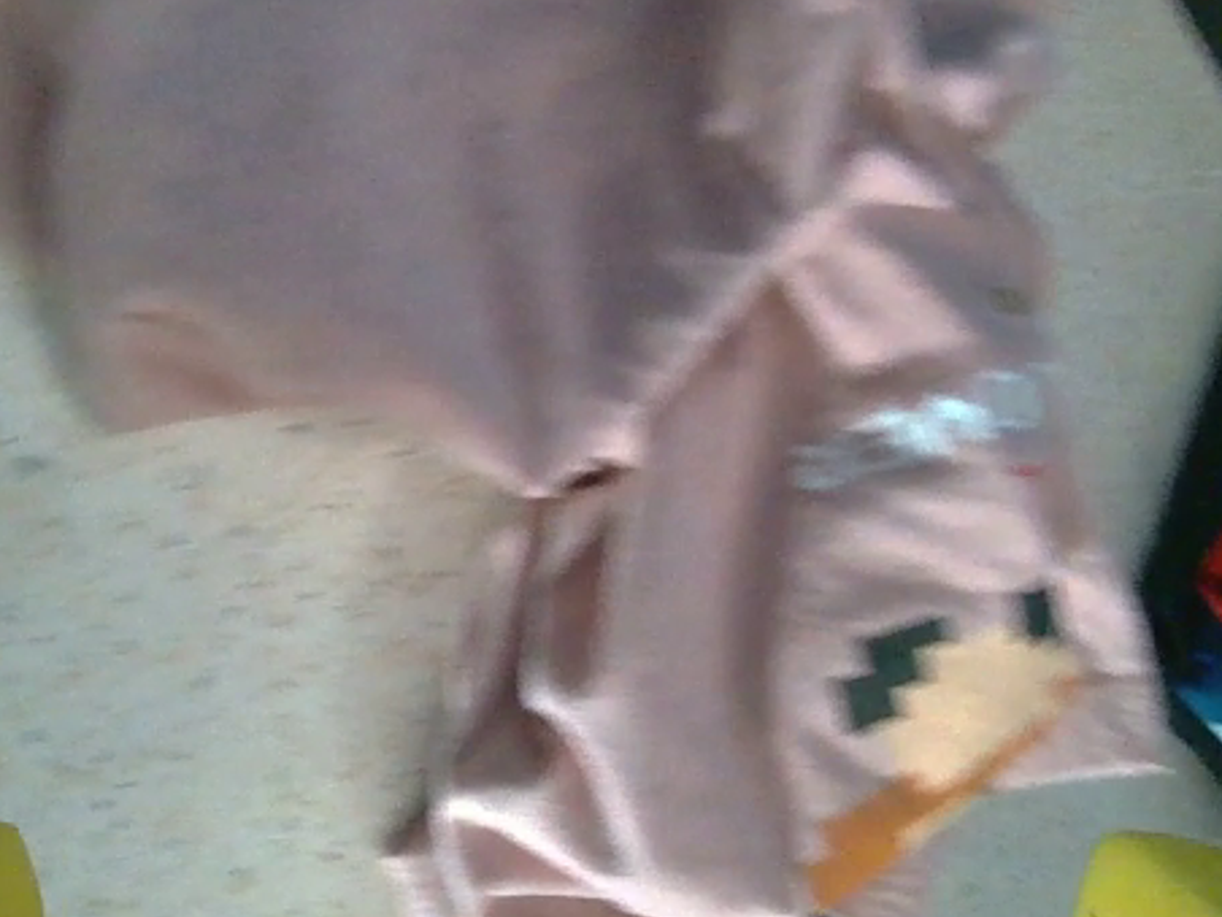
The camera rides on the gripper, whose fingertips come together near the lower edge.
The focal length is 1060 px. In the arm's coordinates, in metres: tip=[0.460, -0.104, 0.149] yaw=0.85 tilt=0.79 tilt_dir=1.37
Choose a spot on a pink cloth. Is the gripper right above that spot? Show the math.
Pink cloth: at (571, 160)
Where the gripper would land: (86, 620)
Error right in the picture ≈ 0.098 m
Error up in the picture ≈ 0.090 m
Picture right, in the arm's axes = (cos(yaw), sin(yaw)) = (cos(0.85), sin(0.85)) = (0.660, 0.751)
Picture up, in the arm's axes = (-sin(yaw), cos(yaw)) = (-0.751, 0.660)
Move = error right × picture right + error up × picture up = 0.098 × (0.660, 0.751) + 0.090 × (-0.751, 0.660) = (-0.003, 0.133) m
Goal = tip + move = (0.460, -0.104) + (-0.003, 0.133) = (0.457, 0.029) m
Length of the move = √((-0.003)² + 0.133²) = 0.133 m
Lined up (within 0.02 m)? 0.133 ≥ 0.02, so no
